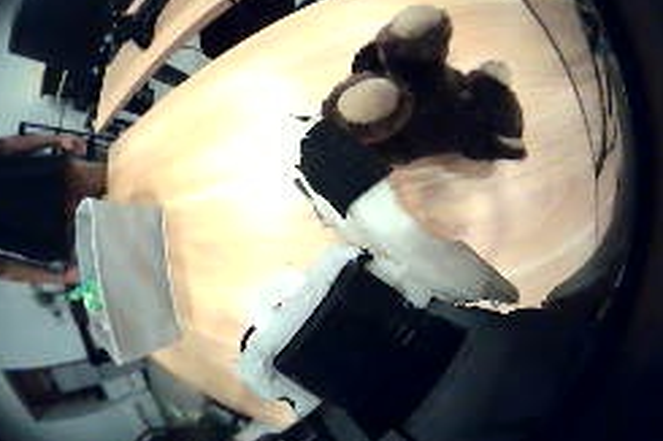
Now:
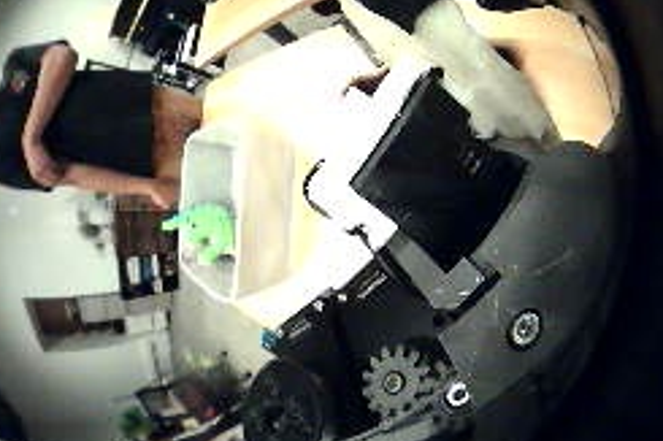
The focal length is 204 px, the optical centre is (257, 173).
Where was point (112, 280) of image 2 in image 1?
[77, 346]
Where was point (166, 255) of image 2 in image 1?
hidden
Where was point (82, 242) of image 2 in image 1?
[39, 309]
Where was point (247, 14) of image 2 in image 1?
[124, 80]
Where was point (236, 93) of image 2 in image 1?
[125, 158]
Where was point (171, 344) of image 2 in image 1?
[157, 403]
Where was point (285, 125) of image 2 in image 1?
[154, 190]
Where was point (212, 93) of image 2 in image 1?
[111, 157]
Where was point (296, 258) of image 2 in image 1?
[182, 318]
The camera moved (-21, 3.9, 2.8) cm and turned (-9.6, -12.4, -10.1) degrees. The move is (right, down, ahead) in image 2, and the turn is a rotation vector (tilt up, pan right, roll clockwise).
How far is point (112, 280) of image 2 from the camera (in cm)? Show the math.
In image 1: (77, 346)
Lens distortion: too large to triangulate
Depth by eye ~ 207.9 cm
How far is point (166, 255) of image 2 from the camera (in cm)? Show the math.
In image 1: hidden, so can't triangulate
Depth by eye ~ 249.2 cm
